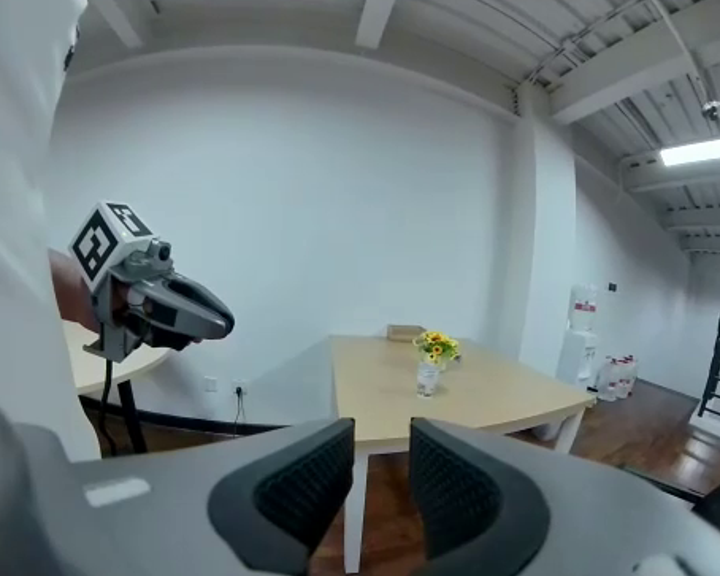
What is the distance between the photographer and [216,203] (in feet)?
4.322

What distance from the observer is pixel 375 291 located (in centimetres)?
151.5

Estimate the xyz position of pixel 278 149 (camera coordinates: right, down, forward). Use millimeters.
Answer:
(-510, -849, 1355)

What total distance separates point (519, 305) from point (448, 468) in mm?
1830

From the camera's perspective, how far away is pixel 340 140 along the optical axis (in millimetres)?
1411

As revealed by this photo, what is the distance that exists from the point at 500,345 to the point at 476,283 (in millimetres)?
536

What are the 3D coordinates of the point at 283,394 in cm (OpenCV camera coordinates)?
(-51.0, 68.4, 145.2)

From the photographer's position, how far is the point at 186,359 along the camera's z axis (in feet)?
4.365

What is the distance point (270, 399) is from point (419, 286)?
4.054 feet

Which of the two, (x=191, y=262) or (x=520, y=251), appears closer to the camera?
(x=191, y=262)

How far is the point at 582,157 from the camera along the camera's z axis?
1.682 m

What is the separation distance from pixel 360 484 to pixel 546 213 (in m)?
1.969

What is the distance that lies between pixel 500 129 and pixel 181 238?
2.456 meters

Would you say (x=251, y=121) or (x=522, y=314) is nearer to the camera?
(x=251, y=121)

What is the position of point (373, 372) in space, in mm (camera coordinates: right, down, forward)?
(52, 339, 930)

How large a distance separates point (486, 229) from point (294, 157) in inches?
55.50

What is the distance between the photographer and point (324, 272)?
4.771ft

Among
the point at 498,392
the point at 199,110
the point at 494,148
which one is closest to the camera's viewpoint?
the point at 498,392

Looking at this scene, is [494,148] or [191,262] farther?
[494,148]

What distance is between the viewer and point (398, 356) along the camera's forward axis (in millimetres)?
1147

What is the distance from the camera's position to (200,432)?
53.78 inches

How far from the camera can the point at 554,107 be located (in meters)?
1.370

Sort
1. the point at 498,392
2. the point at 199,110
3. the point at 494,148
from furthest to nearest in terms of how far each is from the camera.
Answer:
1. the point at 494,148
2. the point at 199,110
3. the point at 498,392
